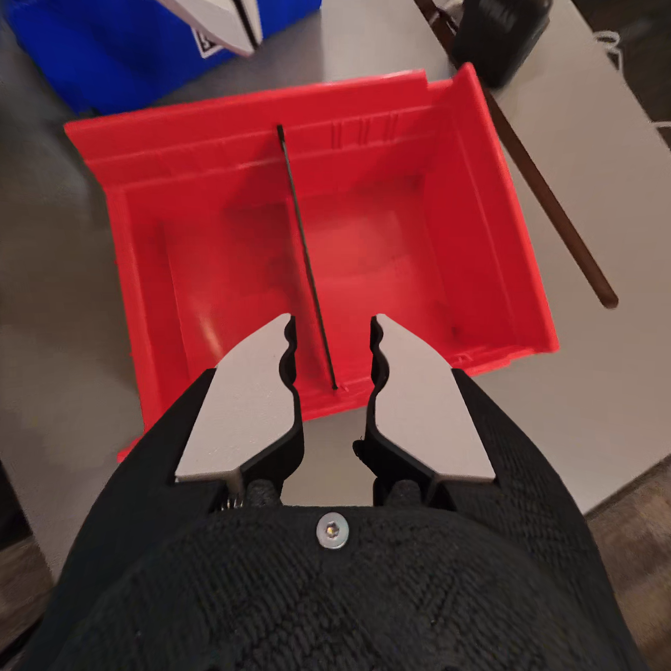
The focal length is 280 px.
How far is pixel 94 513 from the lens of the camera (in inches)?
2.20

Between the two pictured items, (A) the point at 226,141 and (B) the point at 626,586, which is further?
(B) the point at 626,586

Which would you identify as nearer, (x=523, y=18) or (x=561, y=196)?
(x=523, y=18)

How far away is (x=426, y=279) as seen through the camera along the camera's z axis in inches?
11.29

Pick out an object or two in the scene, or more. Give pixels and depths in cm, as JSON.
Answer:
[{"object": "red bin", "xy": [472, 203], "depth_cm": 22.8}, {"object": "table", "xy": [599, 181], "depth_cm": 31.5}]

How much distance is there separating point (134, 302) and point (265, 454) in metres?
0.21

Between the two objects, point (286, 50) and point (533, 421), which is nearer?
point (533, 421)

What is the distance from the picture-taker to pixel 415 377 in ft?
0.29

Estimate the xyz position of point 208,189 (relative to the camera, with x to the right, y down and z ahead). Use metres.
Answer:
(-0.111, -0.127, 0.244)

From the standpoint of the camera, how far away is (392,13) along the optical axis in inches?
12.58

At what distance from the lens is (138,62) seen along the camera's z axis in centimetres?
25.1

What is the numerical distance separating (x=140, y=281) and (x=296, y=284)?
0.422 feet

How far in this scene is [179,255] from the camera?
0.885ft

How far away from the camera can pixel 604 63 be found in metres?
0.33

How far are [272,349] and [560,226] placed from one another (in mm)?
359

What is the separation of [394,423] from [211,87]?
1.272 ft

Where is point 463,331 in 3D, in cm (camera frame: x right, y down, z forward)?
(12.4, -0.4, 27.2)

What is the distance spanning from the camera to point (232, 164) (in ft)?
0.76
